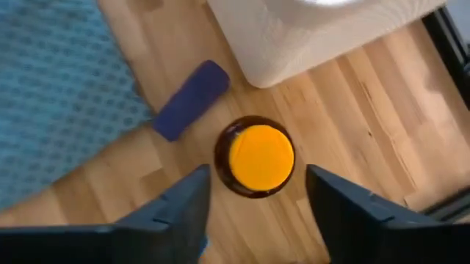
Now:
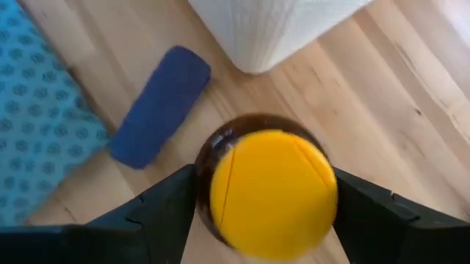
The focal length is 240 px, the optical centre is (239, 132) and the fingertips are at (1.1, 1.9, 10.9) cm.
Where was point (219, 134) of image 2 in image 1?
[231, 126]
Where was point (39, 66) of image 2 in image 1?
[110, 58]
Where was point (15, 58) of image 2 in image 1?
[95, 50]
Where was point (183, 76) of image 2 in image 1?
[211, 82]
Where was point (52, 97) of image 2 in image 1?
[116, 81]
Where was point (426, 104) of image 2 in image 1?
[376, 129]
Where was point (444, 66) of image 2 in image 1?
[394, 105]
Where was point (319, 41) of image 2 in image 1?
[308, 72]
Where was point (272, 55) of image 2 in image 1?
[275, 77]
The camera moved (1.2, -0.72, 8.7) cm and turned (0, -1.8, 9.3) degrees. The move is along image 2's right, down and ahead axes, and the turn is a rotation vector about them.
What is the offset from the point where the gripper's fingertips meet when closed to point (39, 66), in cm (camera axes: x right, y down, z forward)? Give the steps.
Match in image 1: (110, 58)
Lens distortion: small
Corrected for the turn = (110, 58) rotated by (0, 1.8, -9.3) degrees = (110, 80)
Parallax in x = 110 - 39 = 71 px
Pixels from centre = 110 - 239 = -129 px
Depth = (focal length * move right - pixels from centre * move ahead) / parallax = (240 * 1.2 - (-129) * 8.7) / 71 = (288 - (-1122.3)) / 71 = 1410.3 / 71 = 19.9 cm
Right of the camera ≈ -16.8 cm
Down from the camera ≈ -5.6 cm
From the fingertips = (right, down, depth) - fingertips = (-16.8, -5.6, 19.9) - (1.1, 1.9, 10.9) = (-17.9, -7.5, 9.0) cm
Between the fingers? no
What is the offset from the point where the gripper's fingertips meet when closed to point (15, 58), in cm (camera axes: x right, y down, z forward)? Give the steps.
Match in image 1: (95, 50)
Lens distortion: small
Corrected for the turn = (95, 50) rotated by (0, 1.8, -9.3) degrees = (94, 75)
Parallax in x = 94 - 15 = 79 px
Pixels from centre = 94 - 239 = -145 px
Depth = (focal length * move right - pixels from centre * move ahead) / parallax = (240 * 1.2 - (-145) * 8.7) / 79 = (288 - (-1261.5)) / 79 = 1549.5 / 79 = 19.6 cm
Right of the camera ≈ -18.5 cm
Down from the camera ≈ -6.1 cm
From the fingertips = (right, down, depth) - fingertips = (-18.5, -6.1, 19.6) - (1.1, 1.9, 10.9) = (-19.6, -8.0, 8.7) cm
Between the fingers? no
